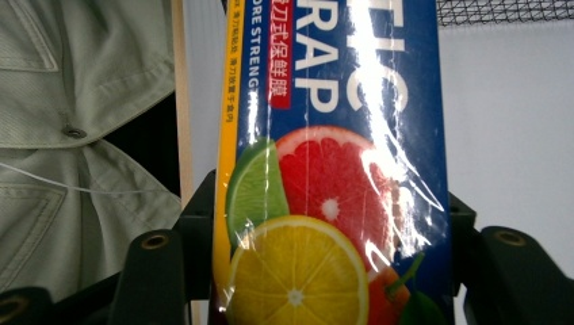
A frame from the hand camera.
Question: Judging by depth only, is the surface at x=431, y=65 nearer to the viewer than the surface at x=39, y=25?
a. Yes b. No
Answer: a

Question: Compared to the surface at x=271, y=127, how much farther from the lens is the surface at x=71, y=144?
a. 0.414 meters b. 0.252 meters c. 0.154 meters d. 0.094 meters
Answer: c

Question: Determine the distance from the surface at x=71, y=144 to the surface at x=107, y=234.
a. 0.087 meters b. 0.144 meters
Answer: a

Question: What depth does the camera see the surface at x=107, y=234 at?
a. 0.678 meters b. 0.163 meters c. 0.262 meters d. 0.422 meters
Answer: c

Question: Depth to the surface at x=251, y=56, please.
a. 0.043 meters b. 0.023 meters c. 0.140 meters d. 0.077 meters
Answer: d

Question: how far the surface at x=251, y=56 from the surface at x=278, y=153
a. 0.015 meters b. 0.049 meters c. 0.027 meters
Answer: c

